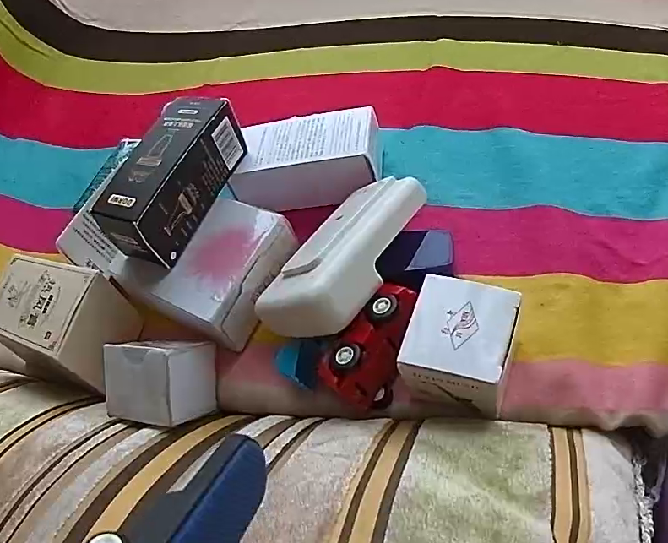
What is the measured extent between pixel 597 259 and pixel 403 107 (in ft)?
0.557

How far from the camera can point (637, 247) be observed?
0.230 m

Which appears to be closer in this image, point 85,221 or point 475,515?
point 475,515

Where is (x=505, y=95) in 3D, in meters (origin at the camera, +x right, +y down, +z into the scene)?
(0.110, -0.120, 0.321)

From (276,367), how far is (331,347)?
1.88 inches

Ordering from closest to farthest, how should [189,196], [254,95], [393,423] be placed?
1. [393,423]
2. [189,196]
3. [254,95]

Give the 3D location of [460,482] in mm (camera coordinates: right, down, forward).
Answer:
(40, 71, 161)

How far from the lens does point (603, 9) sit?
0.365m

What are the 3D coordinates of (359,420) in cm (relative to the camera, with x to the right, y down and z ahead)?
(0.9, 6.3, 21.6)

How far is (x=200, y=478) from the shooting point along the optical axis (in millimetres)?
98

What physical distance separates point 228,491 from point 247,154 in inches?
8.80

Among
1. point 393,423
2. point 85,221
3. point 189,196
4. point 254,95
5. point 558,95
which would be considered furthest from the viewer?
point 254,95

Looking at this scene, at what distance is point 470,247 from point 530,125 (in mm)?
102

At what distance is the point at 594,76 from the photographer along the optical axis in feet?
1.031

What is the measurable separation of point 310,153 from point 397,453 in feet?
0.539

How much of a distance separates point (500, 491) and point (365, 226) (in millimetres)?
120

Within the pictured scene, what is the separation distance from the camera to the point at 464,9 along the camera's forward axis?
401mm

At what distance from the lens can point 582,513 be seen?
0.490ft

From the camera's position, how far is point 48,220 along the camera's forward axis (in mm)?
383

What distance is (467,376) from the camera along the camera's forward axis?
0.588 ft

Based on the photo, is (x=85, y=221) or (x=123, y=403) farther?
(x=85, y=221)

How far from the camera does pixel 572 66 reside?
12.82 inches

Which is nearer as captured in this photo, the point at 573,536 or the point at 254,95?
the point at 573,536
